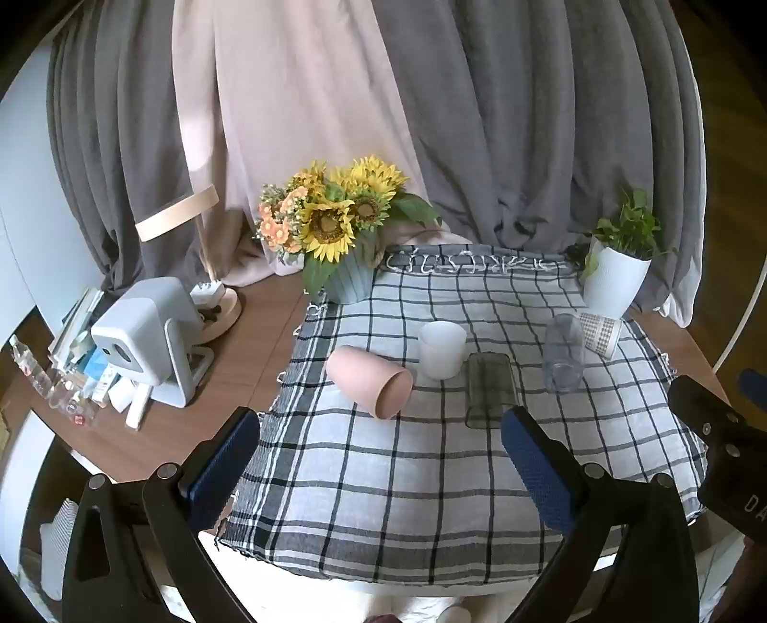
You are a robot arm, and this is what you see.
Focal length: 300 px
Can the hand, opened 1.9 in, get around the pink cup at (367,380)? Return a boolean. False
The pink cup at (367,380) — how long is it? Around 4.9 in, longest side.
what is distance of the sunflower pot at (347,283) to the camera Looks like 21.9 in.
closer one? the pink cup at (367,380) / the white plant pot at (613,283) That's the pink cup.
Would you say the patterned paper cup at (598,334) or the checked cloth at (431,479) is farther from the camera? Farther: the patterned paper cup
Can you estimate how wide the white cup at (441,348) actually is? 2.6 in
